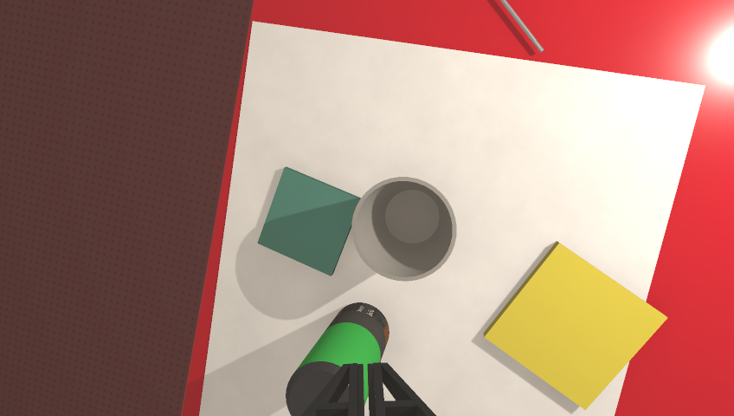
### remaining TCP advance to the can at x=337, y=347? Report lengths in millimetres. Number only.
180

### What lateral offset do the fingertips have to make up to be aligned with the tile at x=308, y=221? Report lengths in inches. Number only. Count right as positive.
-1.9

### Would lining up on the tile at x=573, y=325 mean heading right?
yes

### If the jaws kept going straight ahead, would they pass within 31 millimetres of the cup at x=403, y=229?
no

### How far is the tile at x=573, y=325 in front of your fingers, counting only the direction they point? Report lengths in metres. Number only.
0.236

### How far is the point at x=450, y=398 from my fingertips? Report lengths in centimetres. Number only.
33.7

